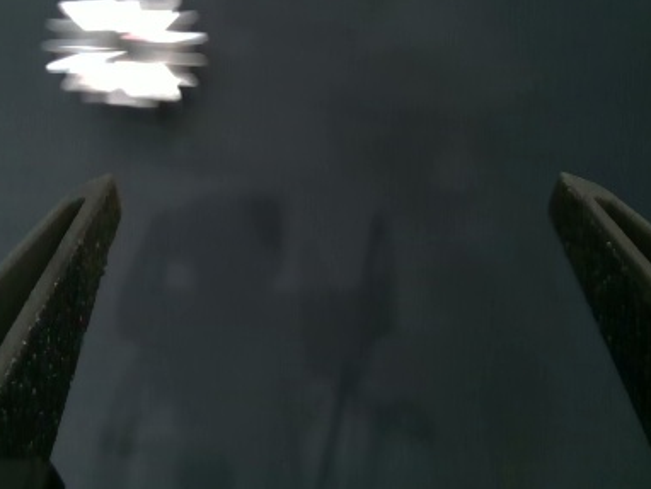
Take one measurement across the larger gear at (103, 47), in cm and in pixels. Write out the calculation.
Actual size ≈ 6.7 cm
Edges: (45, 47), (196, 47)
Apparent size = 196 - 45 = 151 px
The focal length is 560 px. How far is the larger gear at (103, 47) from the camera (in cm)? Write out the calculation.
Depth = focal length * actual size / apparent size = 560 * 6.7 / 151 = 24.8 cm
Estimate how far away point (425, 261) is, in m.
0.27
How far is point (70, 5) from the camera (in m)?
0.25
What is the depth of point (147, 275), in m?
0.26
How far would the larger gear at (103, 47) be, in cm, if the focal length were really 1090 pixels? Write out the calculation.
Depth = focal length * actual size / apparent size = 1090 * 6.7 / 151 = 48.4 cm
